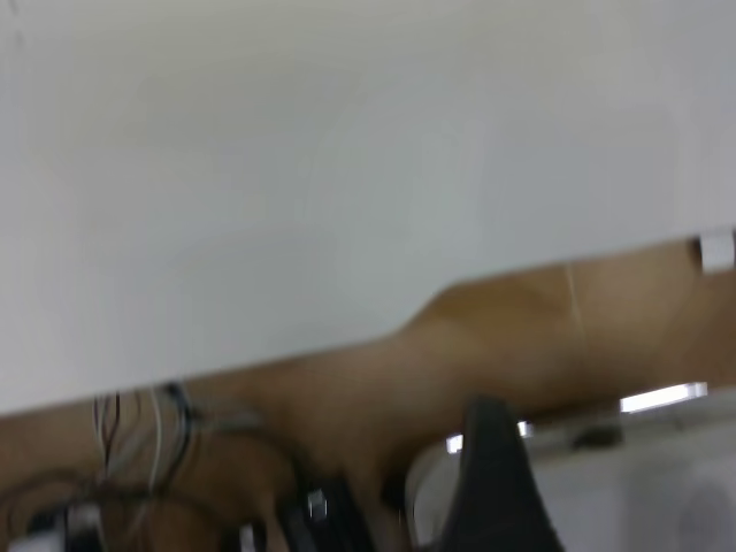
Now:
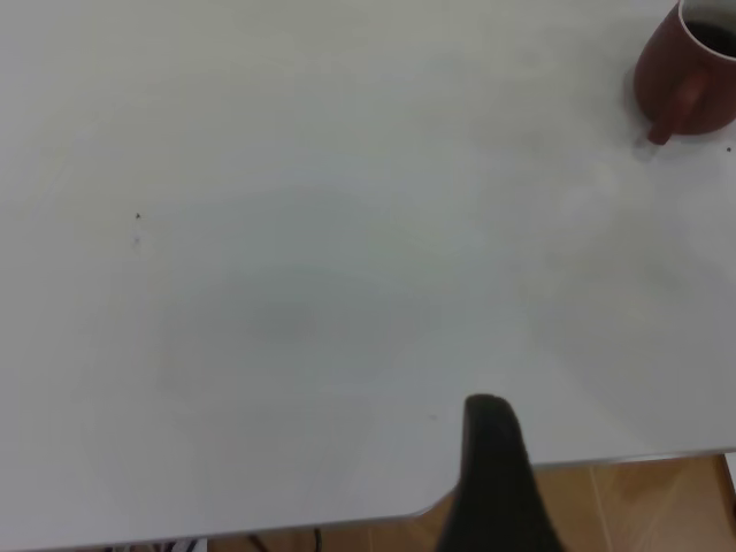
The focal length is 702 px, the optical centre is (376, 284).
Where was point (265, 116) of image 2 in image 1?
out of view
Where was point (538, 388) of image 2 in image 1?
[507, 190]
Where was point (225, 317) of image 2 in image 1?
[143, 142]
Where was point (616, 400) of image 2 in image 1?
[591, 195]
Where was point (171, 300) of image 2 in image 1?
[74, 126]
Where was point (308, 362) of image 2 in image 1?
[248, 187]
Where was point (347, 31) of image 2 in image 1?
out of view
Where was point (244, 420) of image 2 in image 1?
[186, 259]
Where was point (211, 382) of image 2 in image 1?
[140, 220]
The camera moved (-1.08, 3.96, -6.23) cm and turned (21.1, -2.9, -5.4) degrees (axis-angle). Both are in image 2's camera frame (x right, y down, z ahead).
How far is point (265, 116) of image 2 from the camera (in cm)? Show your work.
Same point in image 1: out of view, so can't triangulate
Estimated depth ≈ 58.3 cm
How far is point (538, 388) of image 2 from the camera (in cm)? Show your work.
Same point in image 1: (507, 190)
Lens distortion: small
With the camera's turn undone = (507, 190) rotated by (-21.1, 2.9, 5.4) degrees = (544, 467)
Parallax in y = 467 - 388 = 79 px
Pixels from centre = 467 - 284 = 183 px
Depth = (focal length * move down - pixels from centre * move ahead) / parallax = (702 * 3.96 - 183 * (-6.23)) / 79 = (2779.92 - (-1140.09)) / 79 = 3920.01 / 79 = 49.6 cm
